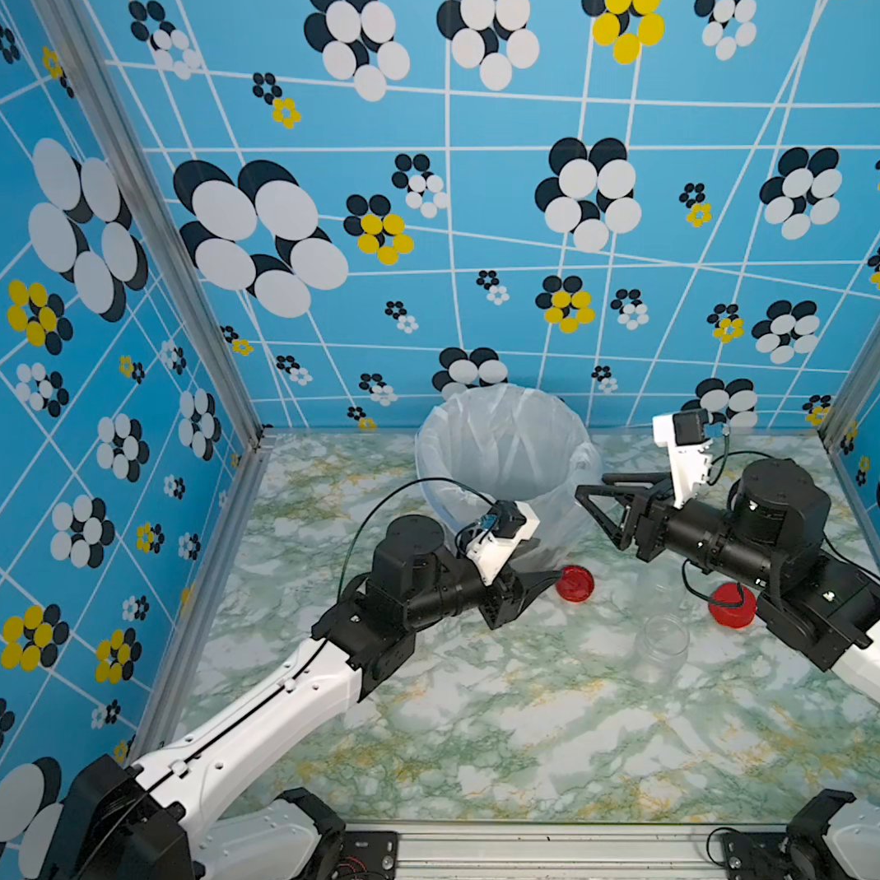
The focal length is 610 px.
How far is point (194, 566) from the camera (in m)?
1.068
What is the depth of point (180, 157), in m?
0.866
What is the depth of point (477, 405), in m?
0.912
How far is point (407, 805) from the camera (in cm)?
80.2
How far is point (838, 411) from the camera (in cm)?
119.9
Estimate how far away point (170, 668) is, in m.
0.970
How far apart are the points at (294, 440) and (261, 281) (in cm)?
32.9
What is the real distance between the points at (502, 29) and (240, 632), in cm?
92.7
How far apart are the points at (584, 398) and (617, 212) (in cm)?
38.0
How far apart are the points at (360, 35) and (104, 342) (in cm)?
52.8
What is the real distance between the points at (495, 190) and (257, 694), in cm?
76.2
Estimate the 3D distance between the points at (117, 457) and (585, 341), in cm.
77.8
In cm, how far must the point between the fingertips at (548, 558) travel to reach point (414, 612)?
18.7
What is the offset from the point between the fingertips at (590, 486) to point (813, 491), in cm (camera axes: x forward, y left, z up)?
-16.5, -15.9, -0.3
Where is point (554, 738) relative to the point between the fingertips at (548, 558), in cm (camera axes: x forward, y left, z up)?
12.1, -1.7, -26.8
